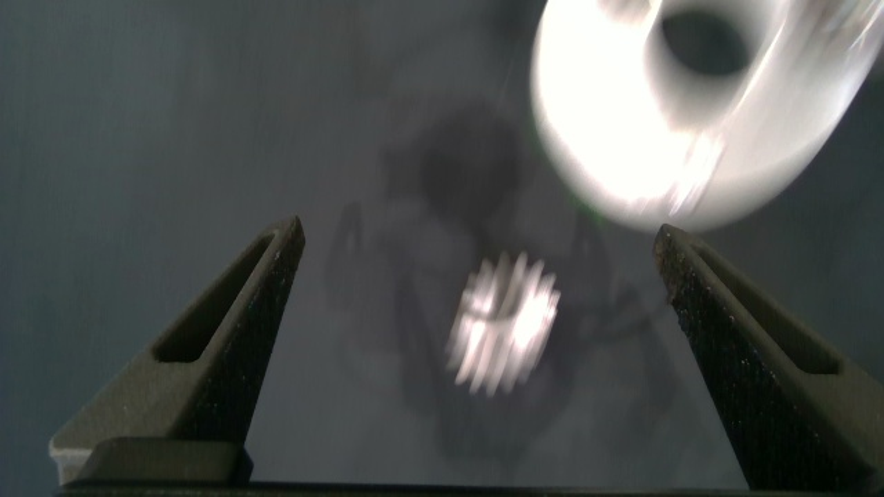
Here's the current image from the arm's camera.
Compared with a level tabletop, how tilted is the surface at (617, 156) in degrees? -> 1
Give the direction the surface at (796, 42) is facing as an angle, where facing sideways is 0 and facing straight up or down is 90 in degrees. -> 1
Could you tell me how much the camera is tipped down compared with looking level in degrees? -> 77
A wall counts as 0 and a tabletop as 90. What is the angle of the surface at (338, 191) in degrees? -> 90
